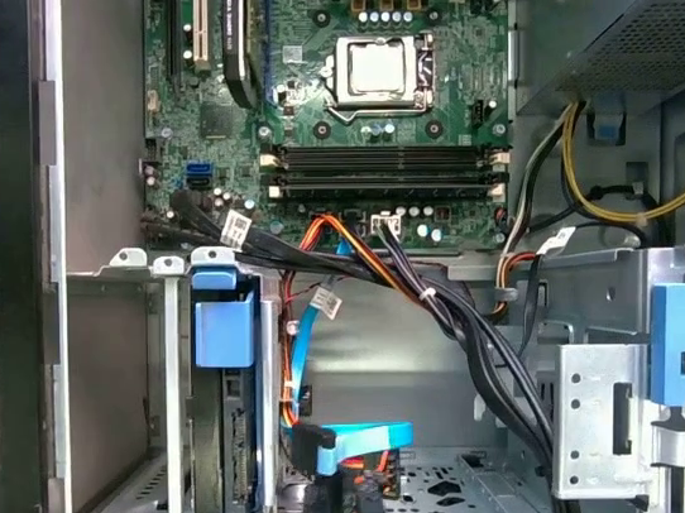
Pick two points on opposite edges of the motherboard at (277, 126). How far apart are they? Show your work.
Actual size ≈ 24.3 cm
Edge pixels: (145, 126), (508, 126)
Size in pixels = 508 - 145 = 363 px
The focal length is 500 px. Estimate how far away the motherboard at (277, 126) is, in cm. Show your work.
Depth = focal length * actual size / size in pixels = 500 * 24.3 / 363 = 33.5 cm
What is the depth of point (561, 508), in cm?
21.5
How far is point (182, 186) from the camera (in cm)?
33.6
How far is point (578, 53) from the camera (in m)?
0.257
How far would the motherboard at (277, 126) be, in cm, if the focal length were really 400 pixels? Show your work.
Depth = focal length * actual size / size in pixels = 400 * 24.3 / 363 = 26.8 cm
